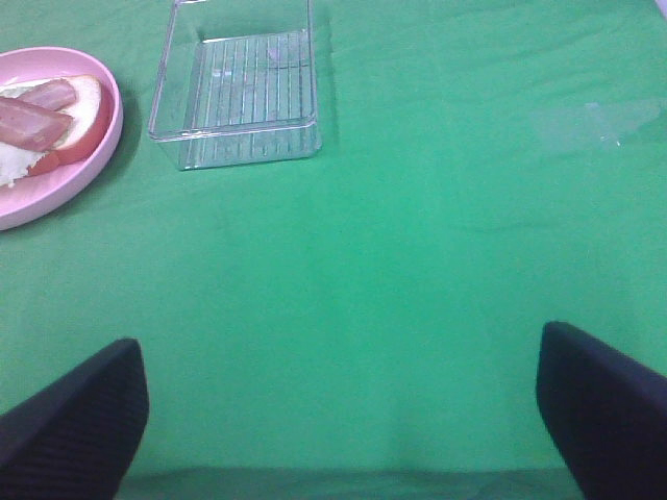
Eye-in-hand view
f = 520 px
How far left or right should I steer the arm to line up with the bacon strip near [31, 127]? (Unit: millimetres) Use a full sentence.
The side-to-side move that centers the gripper on the bacon strip near [31, 127] is 243 mm to the left.
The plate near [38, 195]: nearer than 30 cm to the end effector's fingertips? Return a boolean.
False
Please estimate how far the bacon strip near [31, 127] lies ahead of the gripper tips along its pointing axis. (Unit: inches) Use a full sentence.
In the gripper's forward direction, the gap from the tips to the bacon strip near [31, 127] measures 13.5 in.
